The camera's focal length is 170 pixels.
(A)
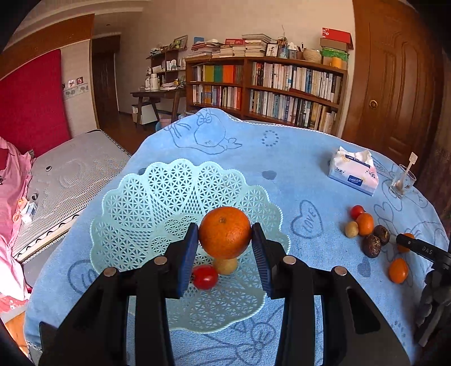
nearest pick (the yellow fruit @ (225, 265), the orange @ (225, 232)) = The orange.
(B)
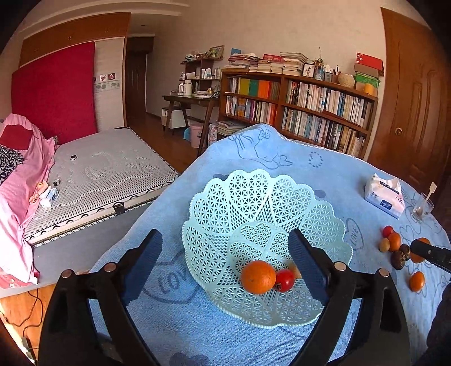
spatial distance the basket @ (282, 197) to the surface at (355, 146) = 120.1cm.
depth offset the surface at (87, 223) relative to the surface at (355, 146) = -32.1cm.
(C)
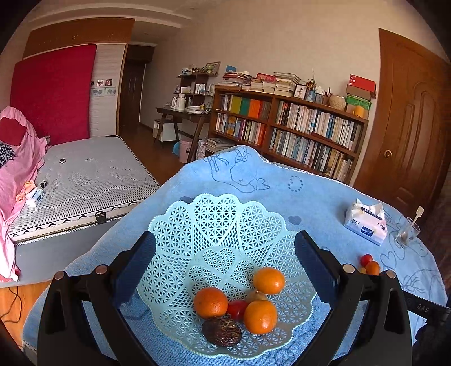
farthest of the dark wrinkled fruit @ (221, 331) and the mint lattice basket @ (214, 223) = The mint lattice basket.
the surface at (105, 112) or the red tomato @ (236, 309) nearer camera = The red tomato @ (236, 309).
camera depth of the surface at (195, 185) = 32.7cm.
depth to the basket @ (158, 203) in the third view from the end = 22.9cm.
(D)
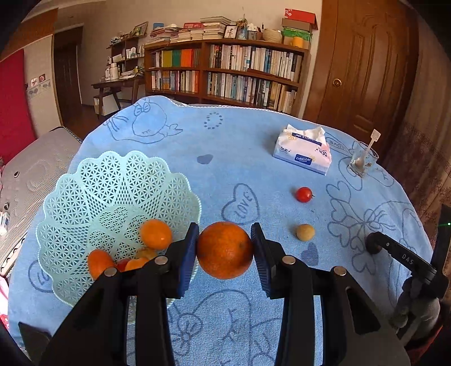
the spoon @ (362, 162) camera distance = 34.0cm.
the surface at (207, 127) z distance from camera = 42.9cm.
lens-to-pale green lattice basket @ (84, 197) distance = 19.0cm.
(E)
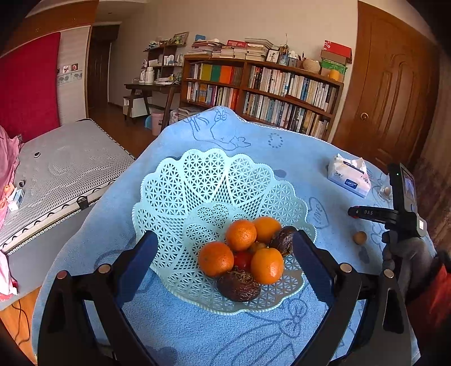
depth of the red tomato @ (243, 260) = 17.6cm.
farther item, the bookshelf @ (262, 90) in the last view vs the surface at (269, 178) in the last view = The bookshelf @ (262, 90) in the last view.
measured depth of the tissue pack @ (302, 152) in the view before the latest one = 32.9cm.
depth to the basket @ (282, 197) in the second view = 26.4cm.
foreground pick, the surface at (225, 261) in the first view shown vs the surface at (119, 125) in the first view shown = The surface at (225, 261) in the first view shown.
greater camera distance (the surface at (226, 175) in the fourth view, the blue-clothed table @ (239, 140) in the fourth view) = The blue-clothed table @ (239, 140) in the fourth view.
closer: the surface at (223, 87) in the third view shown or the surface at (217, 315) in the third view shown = The surface at (217, 315) in the third view shown.
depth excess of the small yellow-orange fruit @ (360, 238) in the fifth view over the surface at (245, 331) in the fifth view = 10.4cm.
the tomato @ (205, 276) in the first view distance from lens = 15.7cm.
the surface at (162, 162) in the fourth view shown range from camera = 22.1cm.
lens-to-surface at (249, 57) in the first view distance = 112.6cm.
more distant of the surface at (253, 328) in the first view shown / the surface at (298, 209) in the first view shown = The surface at (298, 209) in the first view shown.
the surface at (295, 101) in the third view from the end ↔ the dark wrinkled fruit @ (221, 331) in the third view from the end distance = 148.5cm.
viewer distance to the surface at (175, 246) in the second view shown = 18.1cm.
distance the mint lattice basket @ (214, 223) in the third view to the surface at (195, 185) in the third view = 9.9cm.
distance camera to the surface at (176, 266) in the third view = 19.7cm.
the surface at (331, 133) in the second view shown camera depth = 114.7cm.
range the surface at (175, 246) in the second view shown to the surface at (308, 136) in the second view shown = 145.8cm.
